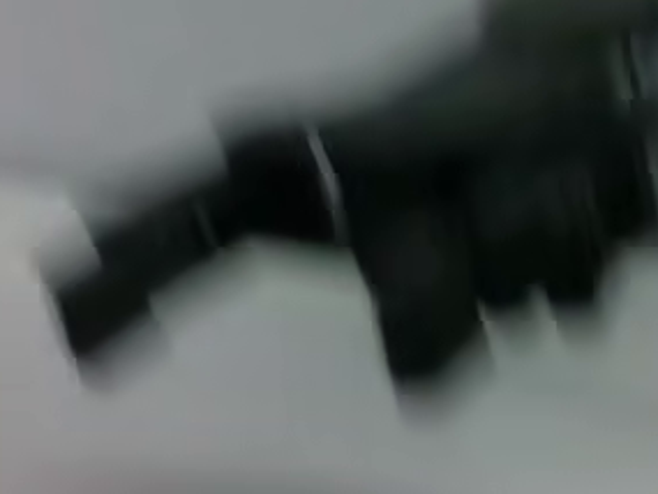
In camera coordinates, the surface at (615, 476) has a depth of 56 cm.
In camera coordinates, the surface at (19, 395) has a depth of 58 cm.
In camera coordinates, the surface at (292, 15) has a depth of 78 cm.
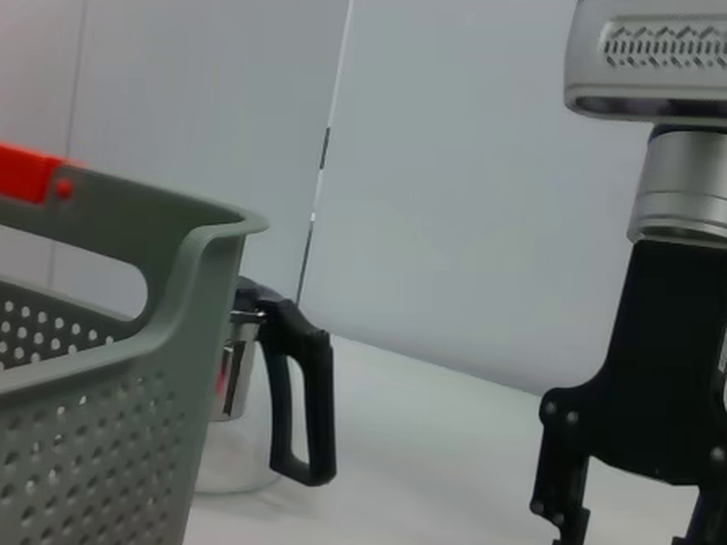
In camera coordinates, the surface at (451, 347) has a depth of 99 cm.
In camera coordinates, the surface at (487, 5) has a depth of 92 cm.
In camera coordinates, the surface at (232, 370) has a depth of 60 cm.
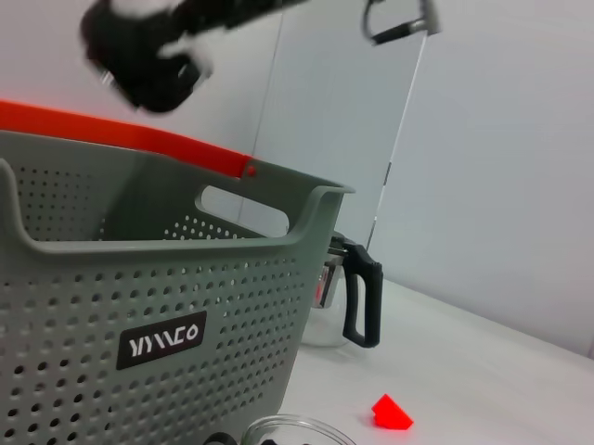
In camera coordinates, the surface at (24, 273) has a depth of 23 cm.
In camera coordinates, the surface at (104, 306) has a depth of 27 cm.
In camera coordinates, the surface at (337, 134) has a depth of 85 cm.
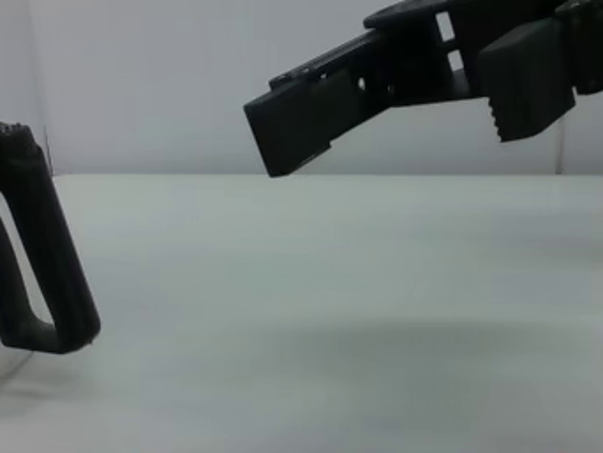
In camera coordinates, the surface at (293, 434) has a depth of 39 cm.
In camera coordinates, the surface at (279, 312) has a depth of 52 cm.
In camera coordinates, the surface at (455, 118) has a depth of 80 cm.
